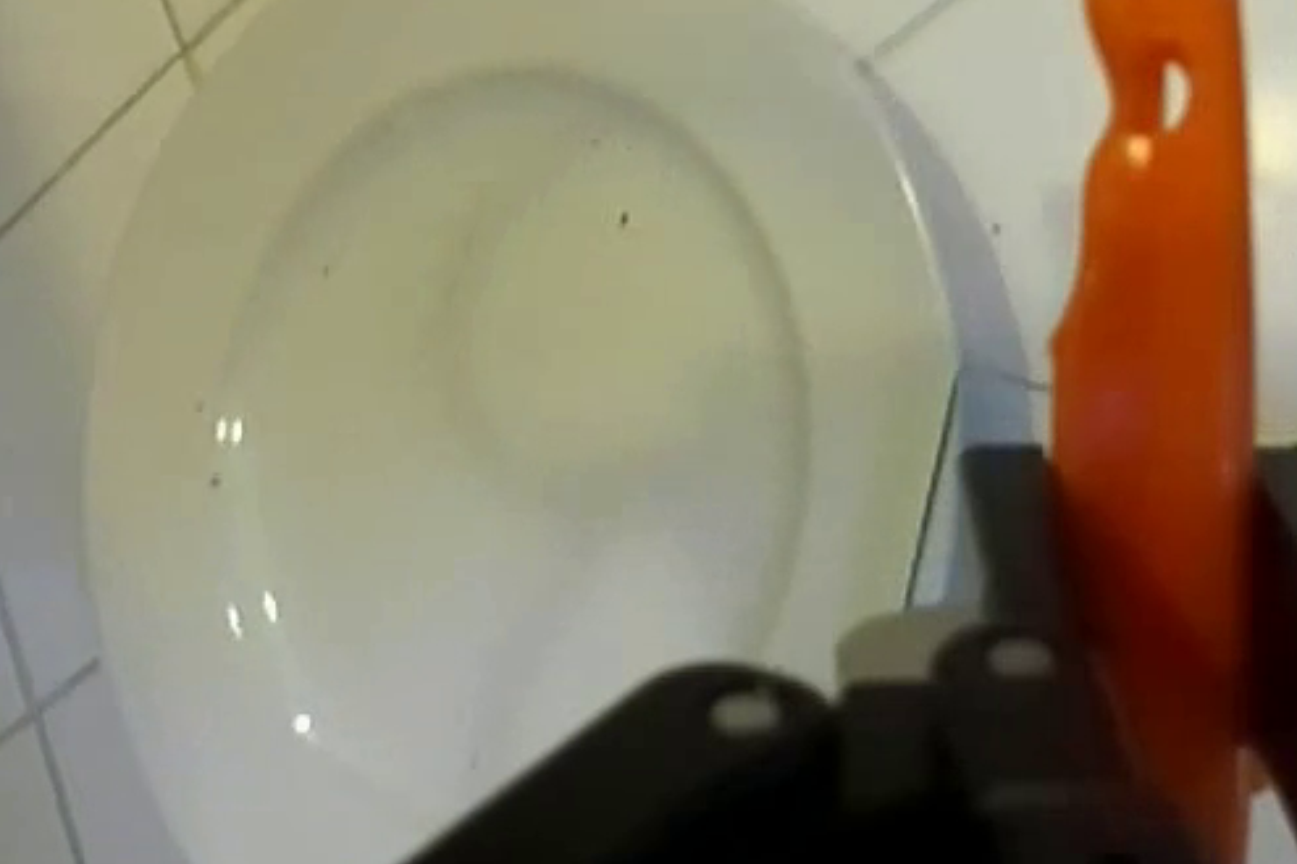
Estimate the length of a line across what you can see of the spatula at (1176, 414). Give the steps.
Actual span ≈ 1.7 cm
Edge pixels: (1051, 413), (1253, 415)
Span in pixels = sqrt((1253 - 1051)^2 + (415 - 413)^2) = 202 px
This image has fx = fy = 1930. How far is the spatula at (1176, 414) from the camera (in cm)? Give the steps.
Distance = focal length * actual span / span in pixels = 1930 * 1.7 / 202 = 16.2 cm
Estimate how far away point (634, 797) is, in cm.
11.2
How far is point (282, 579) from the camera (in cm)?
39.3
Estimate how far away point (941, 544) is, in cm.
30.8
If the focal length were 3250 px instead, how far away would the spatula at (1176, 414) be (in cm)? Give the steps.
Distance = focal length * actual span / span in pixels = 3250 * 1.7 / 202 = 27.4 cm
